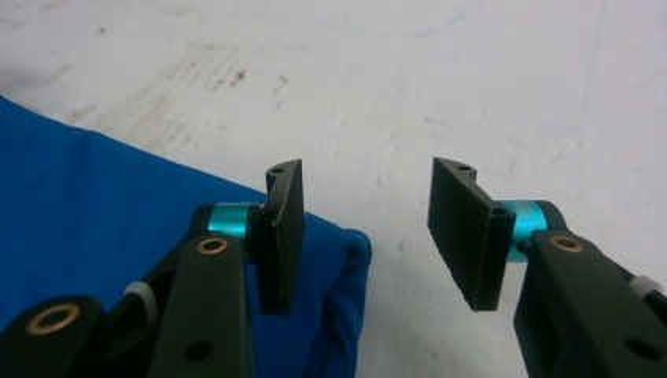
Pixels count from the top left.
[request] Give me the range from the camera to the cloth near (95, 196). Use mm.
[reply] 184
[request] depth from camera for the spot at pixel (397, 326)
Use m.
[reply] 0.121
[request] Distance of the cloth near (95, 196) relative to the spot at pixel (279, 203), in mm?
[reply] 154
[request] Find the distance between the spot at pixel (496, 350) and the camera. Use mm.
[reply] 111
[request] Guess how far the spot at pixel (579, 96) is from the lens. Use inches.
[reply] 6.3
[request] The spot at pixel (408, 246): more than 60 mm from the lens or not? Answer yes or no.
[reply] yes
